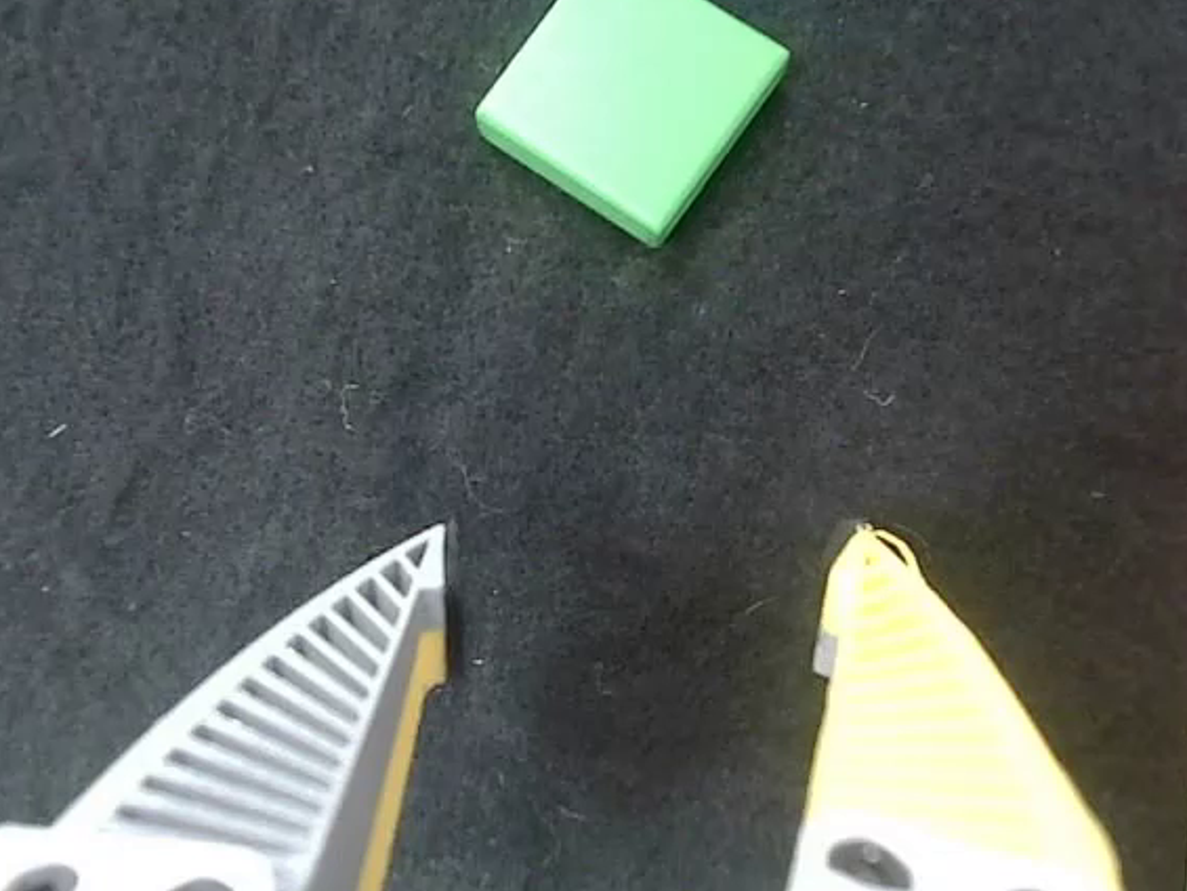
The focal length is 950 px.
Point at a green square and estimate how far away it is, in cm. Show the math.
Position in the image: (637, 80)
Edge pixels: (536, 27), (725, 153)
Span in the image = √((725 − 536)² + (153 − 27)²) = 227 px
Real span ≈ 3.6 cm
Depth = focal length × real span ÷ span in the image = 950 × 3.6 ÷ 227 = 15.1 cm
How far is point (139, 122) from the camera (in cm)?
16.6
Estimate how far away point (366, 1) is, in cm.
16.4
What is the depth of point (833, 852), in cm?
7.5
